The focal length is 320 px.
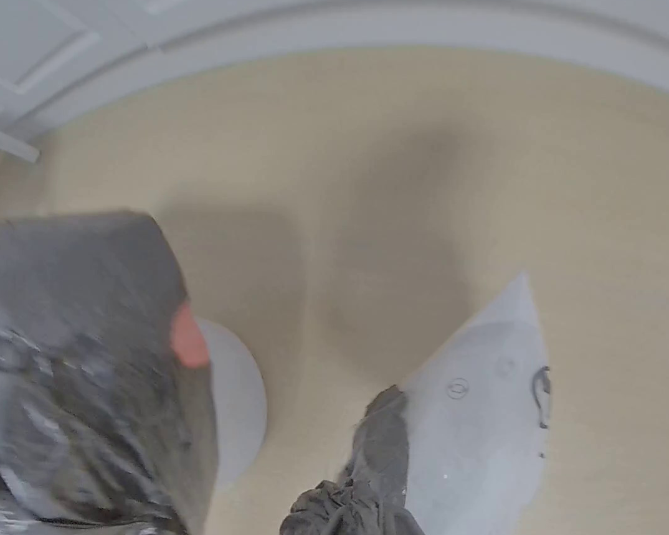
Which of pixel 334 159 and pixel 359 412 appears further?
pixel 334 159

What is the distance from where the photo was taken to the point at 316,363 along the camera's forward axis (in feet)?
0.973

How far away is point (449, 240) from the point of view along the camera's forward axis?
28.5cm

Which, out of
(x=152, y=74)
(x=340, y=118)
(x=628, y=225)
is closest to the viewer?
(x=628, y=225)

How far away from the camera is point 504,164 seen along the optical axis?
285 millimetres

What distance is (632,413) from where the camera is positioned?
0.195 metres

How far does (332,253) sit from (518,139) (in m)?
0.217

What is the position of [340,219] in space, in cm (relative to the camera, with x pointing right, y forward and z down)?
(0.6, 32.4, -4.7)

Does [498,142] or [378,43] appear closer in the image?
[498,142]

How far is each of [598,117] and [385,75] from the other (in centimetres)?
23.4

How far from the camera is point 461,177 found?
0.296 meters

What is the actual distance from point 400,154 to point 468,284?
14.6cm

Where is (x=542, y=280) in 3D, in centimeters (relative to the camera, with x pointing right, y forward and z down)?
(18.1, 25.1, 0.5)

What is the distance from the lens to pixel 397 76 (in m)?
0.345

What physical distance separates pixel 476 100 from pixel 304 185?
0.656 ft

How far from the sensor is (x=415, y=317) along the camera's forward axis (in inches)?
10.94

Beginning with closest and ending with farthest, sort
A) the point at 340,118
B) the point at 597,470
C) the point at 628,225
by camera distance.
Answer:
the point at 597,470, the point at 628,225, the point at 340,118

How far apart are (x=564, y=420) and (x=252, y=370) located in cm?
29.9

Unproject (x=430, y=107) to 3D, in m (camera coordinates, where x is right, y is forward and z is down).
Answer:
(0.096, 0.323, -0.171)

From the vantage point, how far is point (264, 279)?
33.6cm

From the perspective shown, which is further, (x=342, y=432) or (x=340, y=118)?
(x=340, y=118)

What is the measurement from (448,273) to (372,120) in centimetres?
18.4

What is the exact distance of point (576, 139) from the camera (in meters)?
0.269
